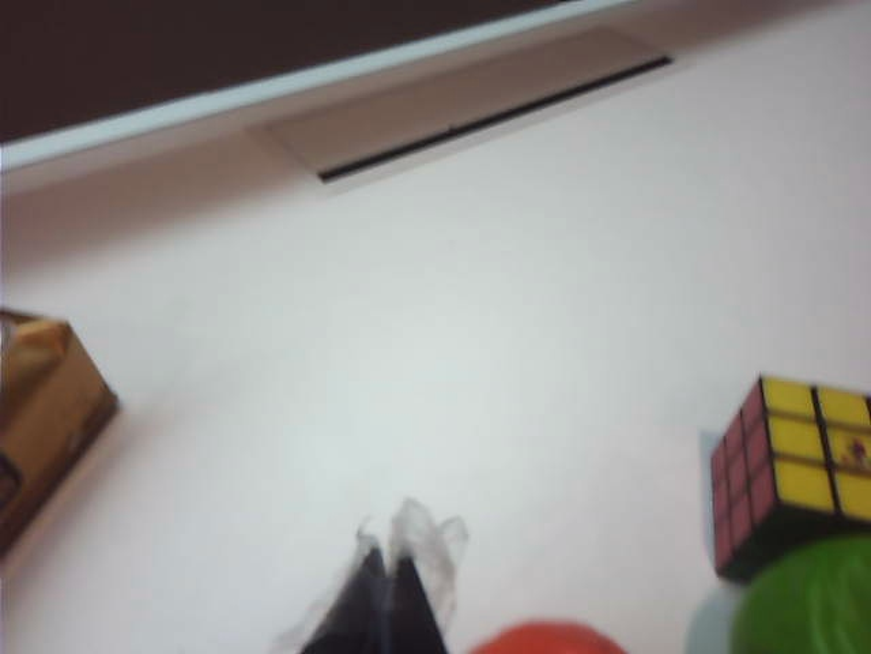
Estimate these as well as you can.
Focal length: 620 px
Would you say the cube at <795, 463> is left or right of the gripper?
right

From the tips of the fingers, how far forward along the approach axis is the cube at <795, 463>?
9.4 cm

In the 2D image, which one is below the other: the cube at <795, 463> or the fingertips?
the fingertips

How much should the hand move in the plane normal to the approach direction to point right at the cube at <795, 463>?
12.3 cm to the right / 5.9 cm down

